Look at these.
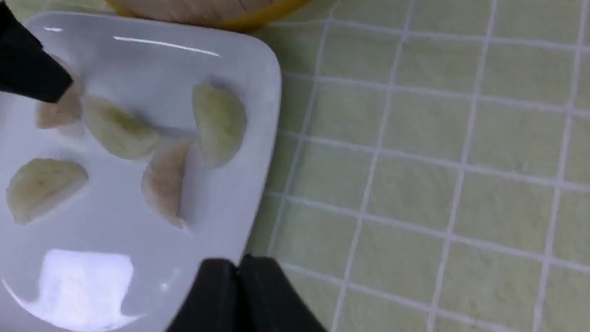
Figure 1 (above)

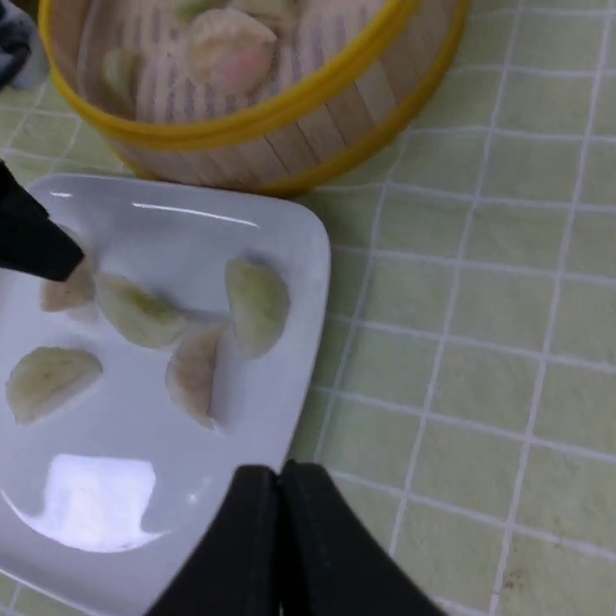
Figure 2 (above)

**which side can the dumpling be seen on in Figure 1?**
left

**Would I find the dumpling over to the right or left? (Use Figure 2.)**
left

